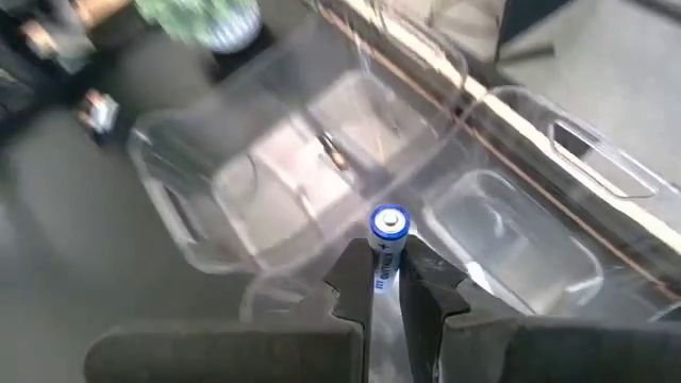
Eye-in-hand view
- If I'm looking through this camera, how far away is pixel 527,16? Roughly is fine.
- 1416 mm.
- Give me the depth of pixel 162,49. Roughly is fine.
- 489 mm.
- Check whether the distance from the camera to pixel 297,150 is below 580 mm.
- Yes.
